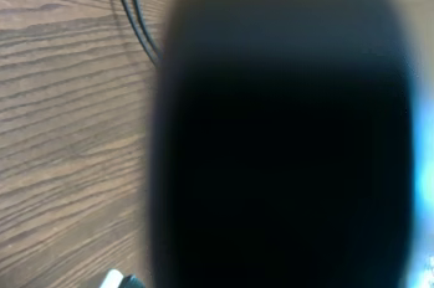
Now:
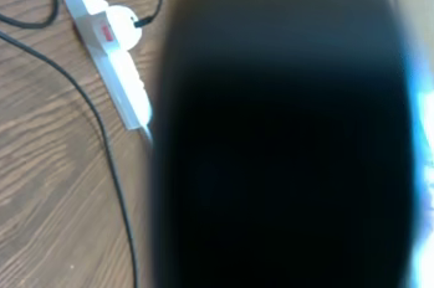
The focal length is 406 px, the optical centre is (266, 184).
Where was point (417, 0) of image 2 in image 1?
out of view
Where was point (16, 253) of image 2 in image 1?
[132, 233]
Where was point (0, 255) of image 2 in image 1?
[123, 229]
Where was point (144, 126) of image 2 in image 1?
hidden
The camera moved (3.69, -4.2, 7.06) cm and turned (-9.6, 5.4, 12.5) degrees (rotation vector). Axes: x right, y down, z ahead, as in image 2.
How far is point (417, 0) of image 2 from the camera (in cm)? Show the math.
In image 1: out of view, so can't triangulate
Depth by eye ≈ 81.7 cm
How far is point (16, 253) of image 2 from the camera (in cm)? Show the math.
In image 1: (132, 233)
Lens distortion: small
Without the rotation = (132, 233) rotated by (9.6, -5.4, -12.5) degrees = (97, 198)
Shift in x = 97 − 16 = 81 px
Pixels from centre = 97 − 266 = -169 px
Depth = (focal length × move right − pixels from centre × move ahead) / shift = (406 × 3.69 − (-169) × 7.06) / 81 = (1498.14 − (-1193.14)) / 81 = 2691.28 / 81 = 33.2 cm
